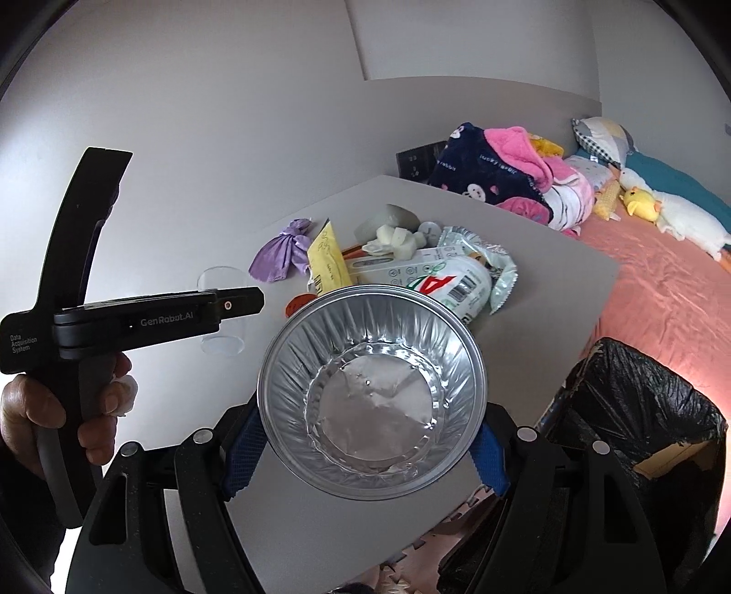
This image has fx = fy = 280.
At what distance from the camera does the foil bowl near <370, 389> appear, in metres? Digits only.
0.121

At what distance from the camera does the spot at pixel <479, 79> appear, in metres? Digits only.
0.562

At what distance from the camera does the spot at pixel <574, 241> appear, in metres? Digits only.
0.293

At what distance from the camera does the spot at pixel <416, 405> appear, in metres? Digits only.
0.115

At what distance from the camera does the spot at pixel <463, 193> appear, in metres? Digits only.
0.532

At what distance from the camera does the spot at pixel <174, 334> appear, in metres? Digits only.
0.106

